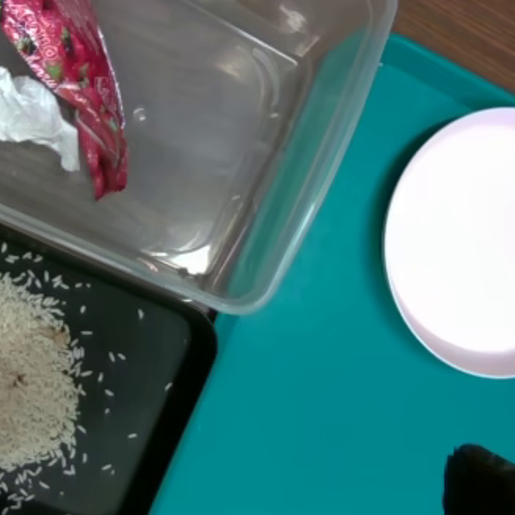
<question>What would it take, sideways and vertically, for the arm to point at the red wrapper?</question>
<answer>86 mm to the left, 77 mm up.</answer>
<question>how far is the red wrapper in front of gripper along the direction its pointing</question>
<answer>About 245 mm.</answer>
